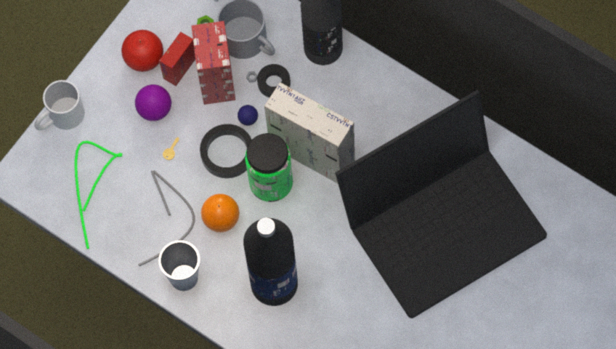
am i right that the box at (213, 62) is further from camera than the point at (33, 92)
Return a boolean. False
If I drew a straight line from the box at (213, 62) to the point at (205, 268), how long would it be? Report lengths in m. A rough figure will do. 0.4
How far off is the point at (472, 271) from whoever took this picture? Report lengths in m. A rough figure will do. 3.9
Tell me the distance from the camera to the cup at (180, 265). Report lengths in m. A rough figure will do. 3.9
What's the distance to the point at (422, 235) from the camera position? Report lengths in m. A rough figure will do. 3.9
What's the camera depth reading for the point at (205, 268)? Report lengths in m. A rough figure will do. 3.9
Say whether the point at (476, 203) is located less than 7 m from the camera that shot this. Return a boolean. True
